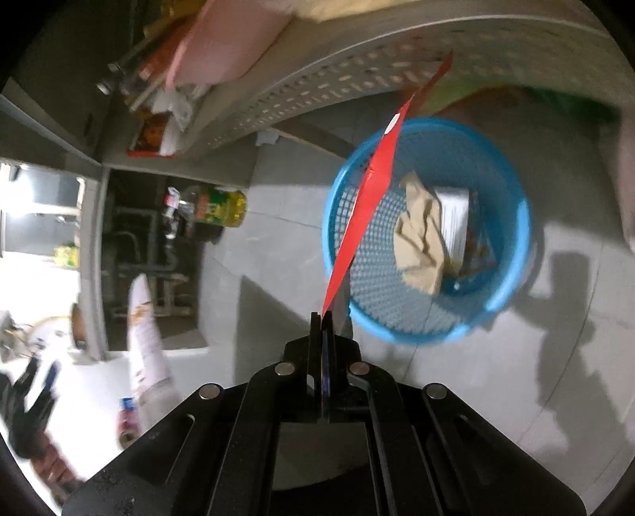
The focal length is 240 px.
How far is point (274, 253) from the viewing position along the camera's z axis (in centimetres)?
80.9

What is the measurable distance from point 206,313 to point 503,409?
4.605 ft

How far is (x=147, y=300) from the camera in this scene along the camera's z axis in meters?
0.445

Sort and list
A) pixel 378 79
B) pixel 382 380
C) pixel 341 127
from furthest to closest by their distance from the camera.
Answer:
pixel 341 127, pixel 378 79, pixel 382 380

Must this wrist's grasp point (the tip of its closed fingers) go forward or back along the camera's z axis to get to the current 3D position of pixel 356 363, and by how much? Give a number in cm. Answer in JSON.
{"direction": "back", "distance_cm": 4.7}

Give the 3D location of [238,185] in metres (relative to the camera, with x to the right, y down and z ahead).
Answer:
(-0.354, -0.315, 0.941)

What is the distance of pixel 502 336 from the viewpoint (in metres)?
0.324

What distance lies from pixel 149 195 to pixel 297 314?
43.39 inches

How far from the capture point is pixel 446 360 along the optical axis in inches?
15.41

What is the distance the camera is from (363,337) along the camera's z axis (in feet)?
1.733

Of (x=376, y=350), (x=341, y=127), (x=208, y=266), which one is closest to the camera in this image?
(x=376, y=350)

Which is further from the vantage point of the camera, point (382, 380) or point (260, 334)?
point (260, 334)

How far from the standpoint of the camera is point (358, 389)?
74mm

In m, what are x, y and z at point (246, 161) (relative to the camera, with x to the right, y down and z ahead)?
(-0.322, -0.416, 0.920)

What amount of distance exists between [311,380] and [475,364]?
41.7 centimetres

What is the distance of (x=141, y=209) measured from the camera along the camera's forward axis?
3.459 feet

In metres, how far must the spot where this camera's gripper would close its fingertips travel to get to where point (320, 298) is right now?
0.514

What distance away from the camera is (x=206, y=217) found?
89.9cm

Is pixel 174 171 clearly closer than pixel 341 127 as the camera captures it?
No

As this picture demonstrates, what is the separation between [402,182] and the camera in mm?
341

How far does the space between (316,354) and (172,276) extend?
1.616 meters

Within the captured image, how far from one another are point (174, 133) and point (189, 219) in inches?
16.85

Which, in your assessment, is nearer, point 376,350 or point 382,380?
point 382,380

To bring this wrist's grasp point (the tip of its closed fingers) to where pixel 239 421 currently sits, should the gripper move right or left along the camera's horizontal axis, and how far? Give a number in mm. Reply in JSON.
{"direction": "left", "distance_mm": 23}

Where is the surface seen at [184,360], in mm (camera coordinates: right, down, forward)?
(-798, 566, 1149)

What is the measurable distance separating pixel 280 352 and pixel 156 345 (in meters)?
0.485

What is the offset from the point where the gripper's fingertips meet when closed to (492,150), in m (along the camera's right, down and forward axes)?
(0.182, -0.157, 0.069)
